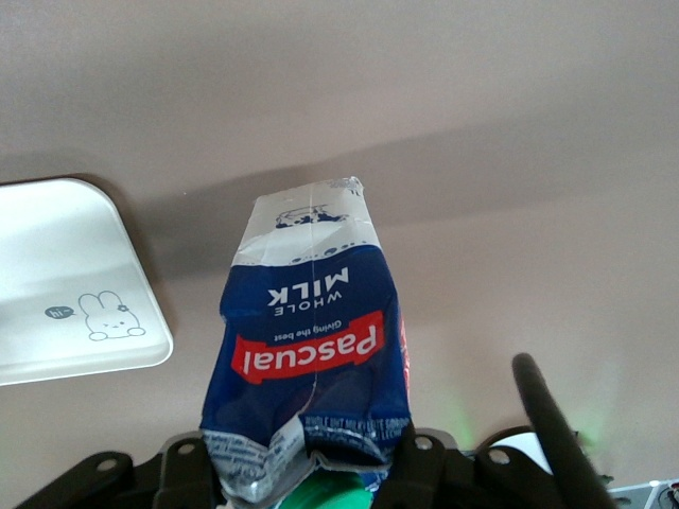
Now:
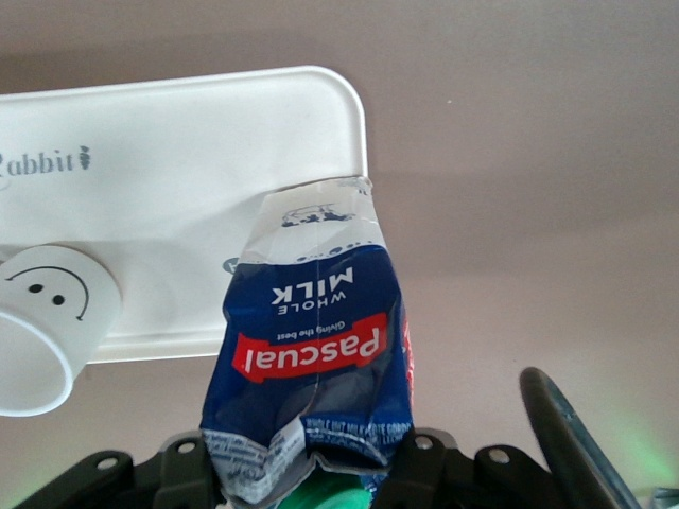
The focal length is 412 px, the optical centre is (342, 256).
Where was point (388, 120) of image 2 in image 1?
[143, 205]
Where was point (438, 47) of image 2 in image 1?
[164, 155]
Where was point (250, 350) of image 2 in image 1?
moved
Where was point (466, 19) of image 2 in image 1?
[179, 136]
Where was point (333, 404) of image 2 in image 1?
moved
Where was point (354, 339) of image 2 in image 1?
moved
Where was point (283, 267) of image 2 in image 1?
moved
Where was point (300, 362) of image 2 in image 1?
moved
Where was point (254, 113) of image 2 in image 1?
[33, 207]
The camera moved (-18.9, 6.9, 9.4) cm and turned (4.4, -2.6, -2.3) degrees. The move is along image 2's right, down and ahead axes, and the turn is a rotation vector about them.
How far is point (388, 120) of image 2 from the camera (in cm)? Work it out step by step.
Match in image 1: (143, 205)
Lens distortion: small
Corrected for the turn = (143, 205) rotated by (-4.4, 2.6, 2.3) degrees = (168, 230)
Shift in x = 168 - 388 = -220 px
Pixels from centre = 168 - 342 = -174 px
Depth = (focal length · move right - pixels from centre · move ahead) / shift = (412 · (-18.9) - (-174) · 9.4) / (-220) = (-7786.8 - (-1635.6)) / (-220) = -6151.2 / (-220) = 28.0 cm
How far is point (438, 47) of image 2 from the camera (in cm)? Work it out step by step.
Match in image 1: (164, 155)
Lens distortion: small
Corrected for the turn = (164, 155) rotated by (-4.4, 2.6, 2.3) degrees = (192, 183)
Shift in x = 192 - 438 = -246 px
Pixels from centre = 192 - 342 = -150 px
Depth = (focal length · move right - pixels from centre · move ahead) / shift = (412 · (-18.9) - (-150) · 9.4) / (-246) = (-7786.8 - (-1410)) / (-246) = -6376.8 / (-246) = 25.9 cm
